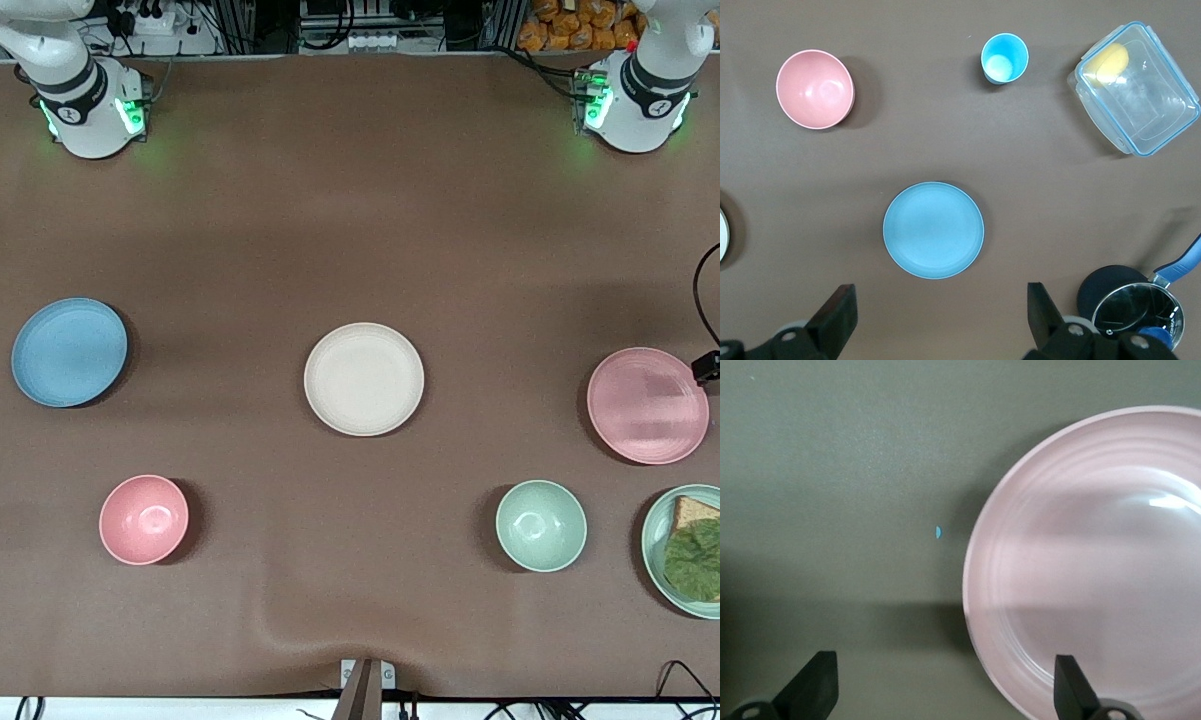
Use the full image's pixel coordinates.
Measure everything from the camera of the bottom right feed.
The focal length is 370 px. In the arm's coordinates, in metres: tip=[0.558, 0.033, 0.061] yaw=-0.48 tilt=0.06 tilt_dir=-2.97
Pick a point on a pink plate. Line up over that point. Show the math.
Pink plate: pixel (1119, 569)
Spot straight below the gripper: (958, 619)
Gap right in the picture ≈ 0.100 m
Gap up in the picture ≈ 0.032 m
Picture right, in the arm's axes = (cos(yaw), sin(yaw)) = (cos(-0.48), sin(-0.48)) = (0.887, -0.462)
Picture up, in the arm's axes = (-sin(yaw), cos(yaw)) = (0.462, 0.887)
Move = gap right × picture right + gap up × picture up = 0.100 × (0.887, -0.462) + 0.032 × (0.462, 0.887) = (0.103, -0.018) m
Target = tip + move = (0.558, 0.033) + (0.103, -0.018) = (0.661, 0.015) m
Length of the move = √(0.103² + (-0.018)²) = 0.105 m
Lined up already (within 0.02 m)? 0.105 ≥ 0.02, so no
